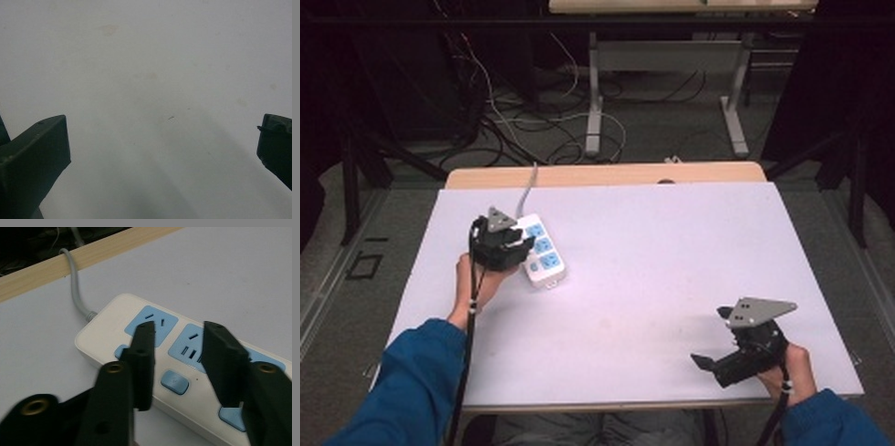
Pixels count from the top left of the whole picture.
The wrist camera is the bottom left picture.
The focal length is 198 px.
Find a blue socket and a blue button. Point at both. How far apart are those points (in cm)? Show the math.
Blue socket: pixel (191, 347), depth ≈ 14.7 cm
Blue button: pixel (175, 381), depth ≈ 13.2 cm
Difference in the image plane ≈ 2.5 cm
Depth difference = 14.7 - 13.2 = 1.5 cm
Straight-line distance = √(difference in the image plane² + depth difference²) = √(2.5² + 1.5²) = 2.9 cm
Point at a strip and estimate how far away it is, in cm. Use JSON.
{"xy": [103, 334], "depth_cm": 16.2}
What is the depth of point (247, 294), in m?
0.213
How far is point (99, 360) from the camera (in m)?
0.149
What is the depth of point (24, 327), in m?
0.213
